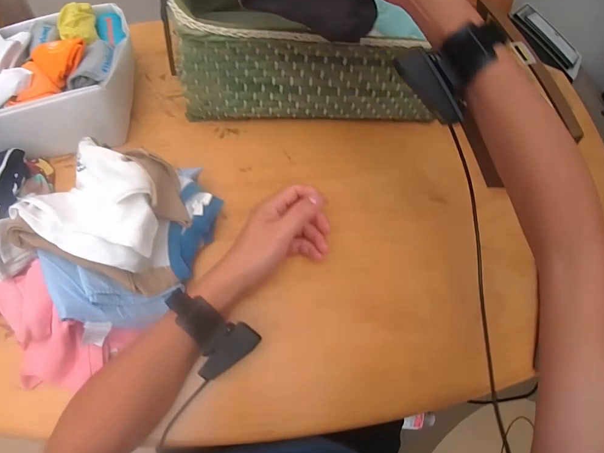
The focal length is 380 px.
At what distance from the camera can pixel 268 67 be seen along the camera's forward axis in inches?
16.78

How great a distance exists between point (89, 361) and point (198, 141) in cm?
31.9

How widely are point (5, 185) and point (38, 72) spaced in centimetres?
14.9

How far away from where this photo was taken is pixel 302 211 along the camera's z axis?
37.2 centimetres

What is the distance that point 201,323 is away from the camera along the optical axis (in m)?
0.342

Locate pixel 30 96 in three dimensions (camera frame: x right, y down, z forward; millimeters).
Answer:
(-304, -167, 338)

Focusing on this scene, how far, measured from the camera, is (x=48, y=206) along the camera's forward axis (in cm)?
32.4

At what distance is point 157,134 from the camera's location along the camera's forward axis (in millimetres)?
491

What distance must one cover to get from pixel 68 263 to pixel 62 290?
3.5 centimetres

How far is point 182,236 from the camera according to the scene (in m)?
0.388

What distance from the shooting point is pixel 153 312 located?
0.362 m

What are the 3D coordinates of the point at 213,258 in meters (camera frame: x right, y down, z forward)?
(-0.101, 0.037, 0.418)

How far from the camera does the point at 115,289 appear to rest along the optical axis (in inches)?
13.07

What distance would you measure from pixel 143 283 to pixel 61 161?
0.785 ft

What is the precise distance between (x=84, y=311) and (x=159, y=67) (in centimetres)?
41.1

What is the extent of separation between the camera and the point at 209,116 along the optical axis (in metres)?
0.492

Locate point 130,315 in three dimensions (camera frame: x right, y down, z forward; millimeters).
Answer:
(-171, 90, 343)
